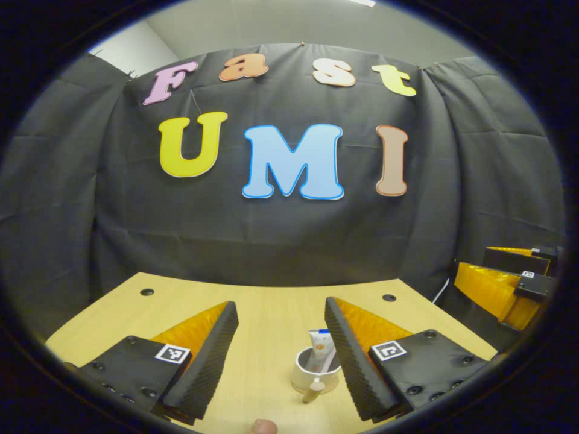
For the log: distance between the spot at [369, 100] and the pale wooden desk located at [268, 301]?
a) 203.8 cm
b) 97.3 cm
b
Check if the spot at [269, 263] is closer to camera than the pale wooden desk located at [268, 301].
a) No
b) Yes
a
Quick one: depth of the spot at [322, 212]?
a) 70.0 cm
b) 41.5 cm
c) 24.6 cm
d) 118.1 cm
a
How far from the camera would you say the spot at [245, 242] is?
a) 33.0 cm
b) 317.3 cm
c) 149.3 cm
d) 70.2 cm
d
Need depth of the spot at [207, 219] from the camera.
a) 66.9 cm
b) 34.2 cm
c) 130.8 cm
a
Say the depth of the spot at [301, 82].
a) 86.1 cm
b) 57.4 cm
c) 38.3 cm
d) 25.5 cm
b
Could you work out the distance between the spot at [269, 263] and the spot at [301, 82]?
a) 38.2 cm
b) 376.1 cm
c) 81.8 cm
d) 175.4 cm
c
